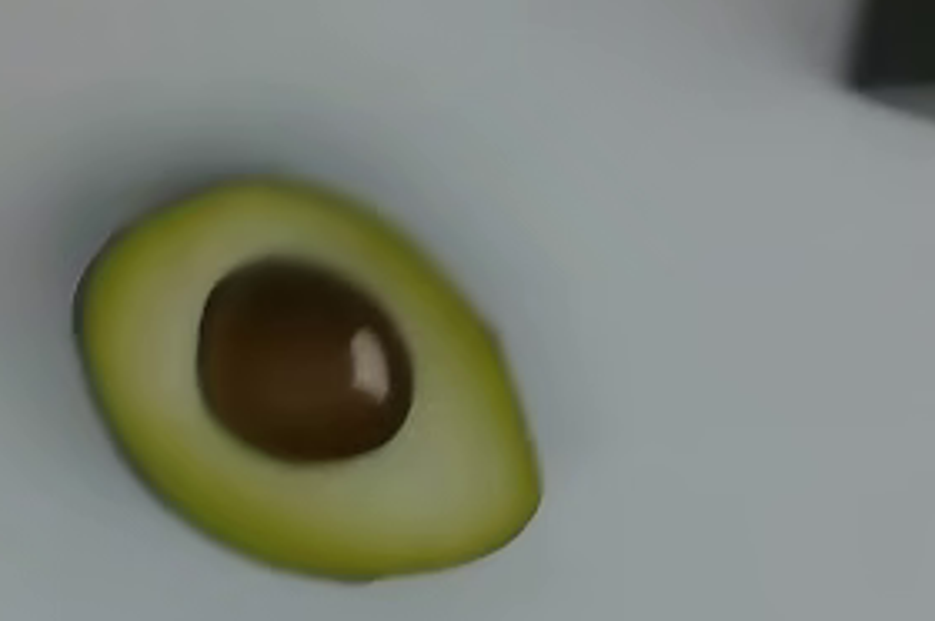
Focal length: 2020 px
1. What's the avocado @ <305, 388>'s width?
Approximately 0.062m.
